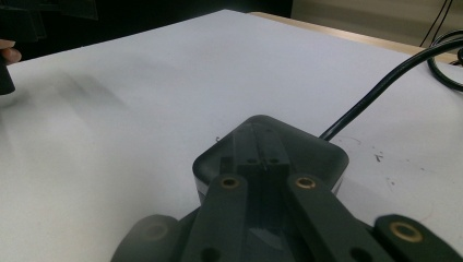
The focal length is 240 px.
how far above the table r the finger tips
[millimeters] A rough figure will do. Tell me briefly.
The tips are 63 mm up.
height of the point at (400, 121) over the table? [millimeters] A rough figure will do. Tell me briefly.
It's 0 mm up.
